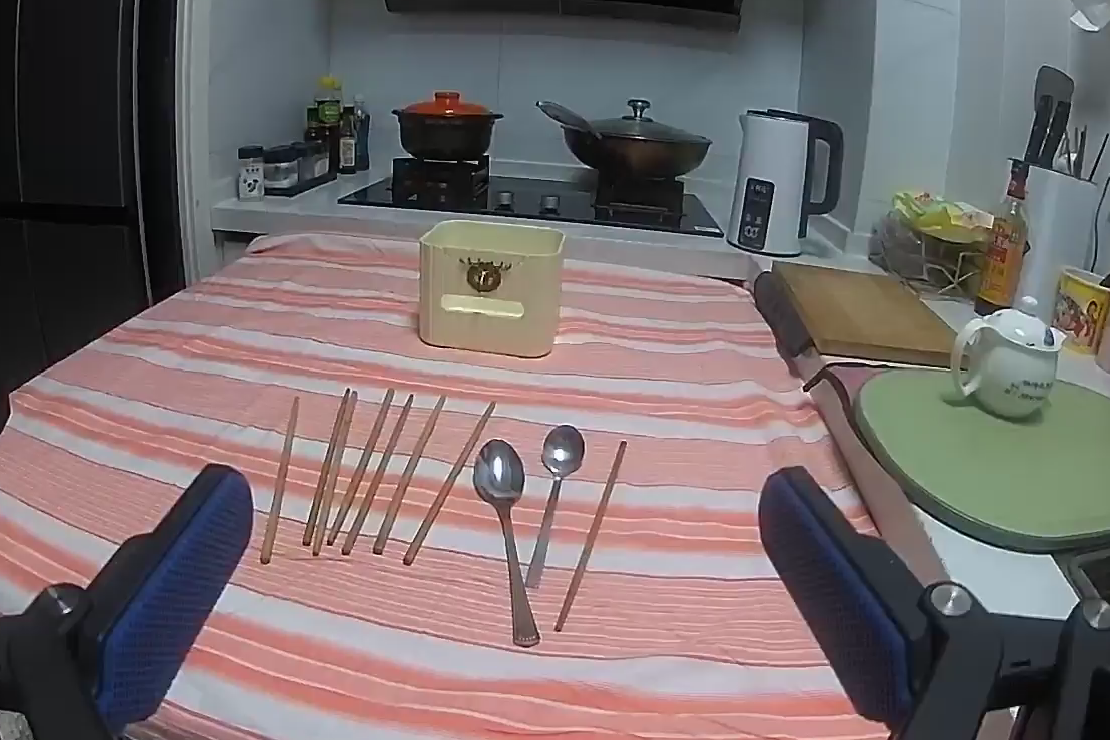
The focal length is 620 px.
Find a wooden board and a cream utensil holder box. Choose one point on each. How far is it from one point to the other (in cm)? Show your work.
Wooden board: pixel (866, 317), depth ~ 65.6 cm
Cream utensil holder box: pixel (488, 281), depth ~ 69.1 cm
Gap across the image ~ 46.0 cm
Depth gap = 69.1 - 65.6 = 3.5 cm
Straight-line distance = sqrt(gap across the image**2 + depth gap**2) = sqrt(46.0**2 + 3.5**2) = 46.1 cm
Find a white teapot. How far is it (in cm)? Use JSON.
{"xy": [1011, 377], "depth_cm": 40.9}
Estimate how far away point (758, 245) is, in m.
0.981
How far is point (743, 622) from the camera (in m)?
0.333
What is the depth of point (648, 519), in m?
0.442
